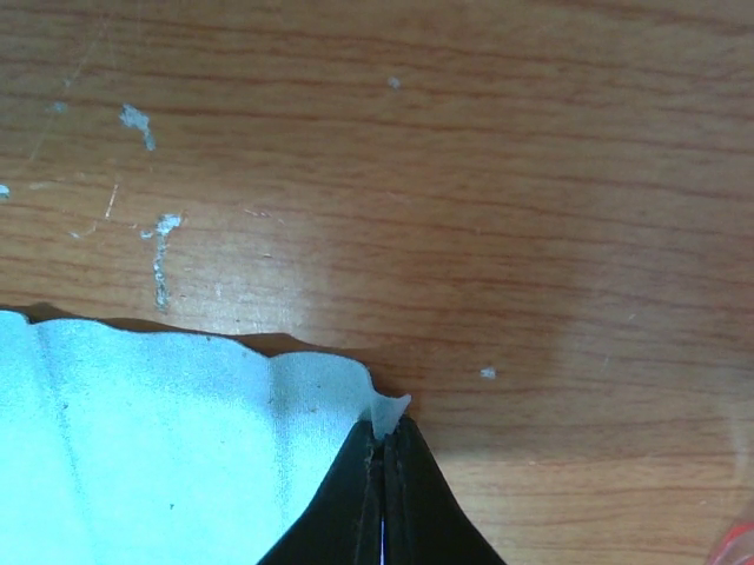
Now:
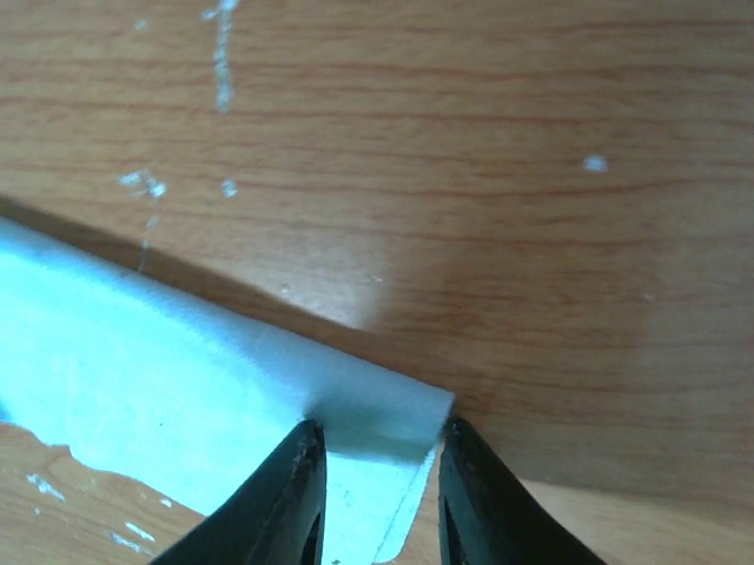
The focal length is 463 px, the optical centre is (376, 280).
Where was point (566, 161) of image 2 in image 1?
[465, 370]
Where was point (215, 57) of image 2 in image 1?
[153, 267]
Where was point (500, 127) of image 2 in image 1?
[411, 343]
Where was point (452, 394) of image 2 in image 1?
moved
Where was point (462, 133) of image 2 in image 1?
[380, 345]
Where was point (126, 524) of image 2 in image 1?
out of view
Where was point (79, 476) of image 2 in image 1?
out of view
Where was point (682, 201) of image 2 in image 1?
[554, 402]
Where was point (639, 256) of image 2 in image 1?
[523, 435]
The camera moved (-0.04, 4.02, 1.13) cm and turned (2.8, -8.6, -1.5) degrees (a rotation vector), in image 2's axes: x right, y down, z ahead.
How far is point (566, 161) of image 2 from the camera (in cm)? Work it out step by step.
Same point in image 1: (465, 370)
Lens distortion: small
With the camera's turn undone = (465, 370) rotated by (-2.8, 8.6, 1.5) degrees = (538, 401)
Disparity in y = 401 - 161 = 240 px
Pixels from centre = 401 - 280 = 121 px
Depth = (focal length * move down - pixels from centre * move ahead) / disparity = (463 * 4.02 - 121 * 1.13) / 240 = (1861.26 - 136.73) / 240 = 1724.53 / 240 = 7.2 cm
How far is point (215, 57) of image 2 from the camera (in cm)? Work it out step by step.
Same point in image 1: (153, 267)
Lens distortion: small
With the camera's turn undone = (153, 267) rotated by (-2.8, 8.6, 1.5) degrees = (234, 285)
Disparity in y = 285 - 57 = 228 px
Pixels from centre = 285 - 280 = 5 px
Depth = (focal length * move down - pixels from centre * move ahead) / disparity = (463 * 4.02 - 5 * 1.13) / 228 = (1861.26 - 5.65) / 228 = 1855.61 / 228 = 8.1 cm
